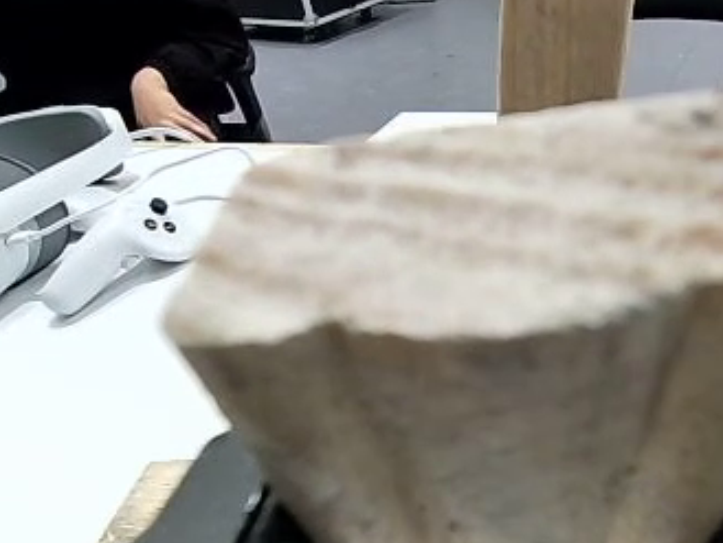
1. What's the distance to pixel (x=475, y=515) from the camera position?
0.057 m
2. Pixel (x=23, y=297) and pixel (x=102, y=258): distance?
0.066 m
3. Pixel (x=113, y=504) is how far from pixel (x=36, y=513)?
0.035 m
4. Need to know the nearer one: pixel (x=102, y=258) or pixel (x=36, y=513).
pixel (x=36, y=513)
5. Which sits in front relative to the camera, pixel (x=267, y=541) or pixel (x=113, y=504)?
pixel (x=267, y=541)
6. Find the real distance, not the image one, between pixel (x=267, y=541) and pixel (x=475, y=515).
0.019 m
